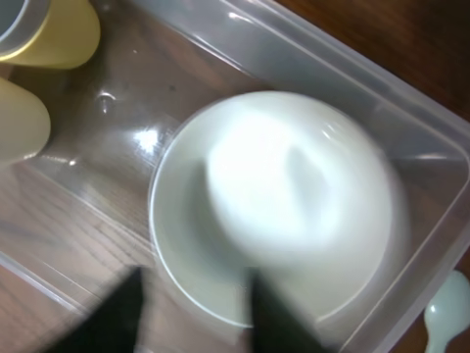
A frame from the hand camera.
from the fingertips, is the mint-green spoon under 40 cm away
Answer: yes
